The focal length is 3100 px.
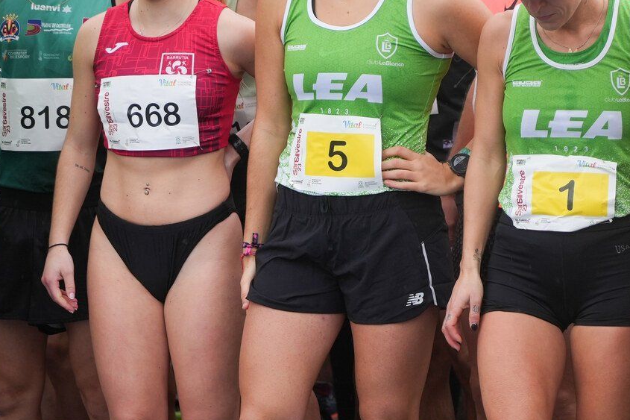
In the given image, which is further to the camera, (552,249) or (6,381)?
(6,381)

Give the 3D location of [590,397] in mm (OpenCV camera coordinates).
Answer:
(747, 508, 8413)

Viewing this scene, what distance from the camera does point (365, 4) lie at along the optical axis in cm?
897

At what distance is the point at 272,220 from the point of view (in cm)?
923

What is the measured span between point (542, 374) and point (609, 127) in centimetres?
71

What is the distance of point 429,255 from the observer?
8953mm

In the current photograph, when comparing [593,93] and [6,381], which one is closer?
[593,93]

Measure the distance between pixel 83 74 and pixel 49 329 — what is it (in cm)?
111

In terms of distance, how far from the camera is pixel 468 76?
10.5 m

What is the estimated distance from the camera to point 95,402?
10.1 metres

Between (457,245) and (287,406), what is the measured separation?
138cm

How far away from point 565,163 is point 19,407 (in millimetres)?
2391

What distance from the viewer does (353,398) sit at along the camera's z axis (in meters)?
12.7

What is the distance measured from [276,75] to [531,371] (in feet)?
4.29

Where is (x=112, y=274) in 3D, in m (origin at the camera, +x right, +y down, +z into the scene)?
(-0.59, 0.19, 9.09)

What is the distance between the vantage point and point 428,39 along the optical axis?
8.95m

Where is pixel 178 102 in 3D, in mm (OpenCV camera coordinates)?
(-402, -317, 9140)

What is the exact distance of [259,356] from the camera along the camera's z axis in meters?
8.80

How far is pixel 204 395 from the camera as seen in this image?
909 centimetres

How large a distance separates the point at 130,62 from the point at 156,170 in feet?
1.12
